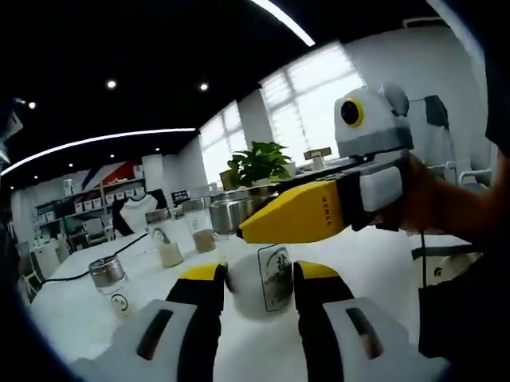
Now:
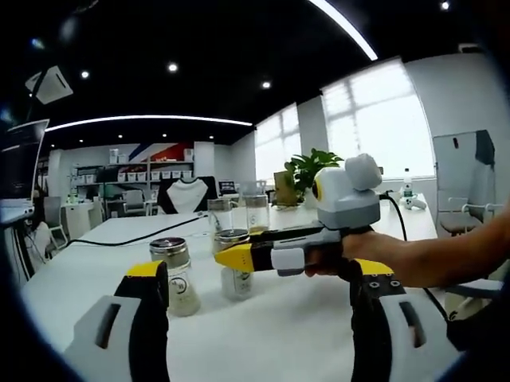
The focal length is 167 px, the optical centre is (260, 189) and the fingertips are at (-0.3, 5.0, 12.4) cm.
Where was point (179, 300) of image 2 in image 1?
[126, 316]
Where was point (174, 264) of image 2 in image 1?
[112, 280]
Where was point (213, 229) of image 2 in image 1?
[159, 243]
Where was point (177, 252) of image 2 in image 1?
[110, 268]
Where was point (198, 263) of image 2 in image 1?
[149, 278]
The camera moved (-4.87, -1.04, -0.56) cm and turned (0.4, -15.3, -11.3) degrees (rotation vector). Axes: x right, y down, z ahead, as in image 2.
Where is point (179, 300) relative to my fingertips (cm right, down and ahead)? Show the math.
In image 1: (126, 316)
Lens distortion: too large to triangulate
Depth by eye ≈ 13.5 cm
Right of the camera ≈ -8.7 cm
Down from the camera ≈ 11.9 cm
Offset = (right, down, depth) − fingertips = (-8.7, 11.9, 13.5) − (-0.3, 5.0, 12.4) = (-8.4, 6.9, 1.1) cm
Between the fingers? no
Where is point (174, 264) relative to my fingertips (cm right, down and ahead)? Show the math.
In image 1: (112, 280)
Lens distortion: too large to triangulate
Depth by eye ≈ 13.9 cm
Right of the camera ≈ -8.6 cm
Down from the camera ≈ 7.5 cm
Offset = (right, down, depth) − fingertips = (-8.6, 7.5, 13.9) − (-0.3, 5.0, 12.4) = (-8.3, 2.5, 1.5) cm
Between the fingers? no
